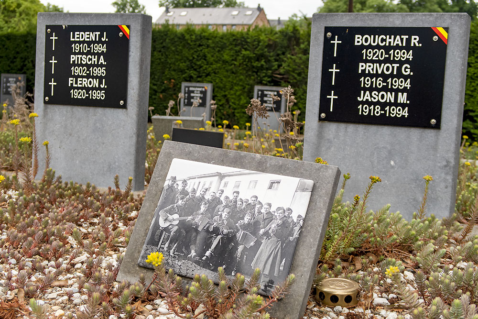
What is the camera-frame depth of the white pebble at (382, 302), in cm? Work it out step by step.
Opposite edges: (372, 302), (389, 303)
Physical size parallel to the image plane: about 8.7 cm
Size in the image = sqrt((389 - 372)^2 + (303 - 302)^2) = 17 px
Focal length: about 460 px
Depth = focal length * physical size / size in the image = 460 * 8.7 / 17 = 235.4 cm
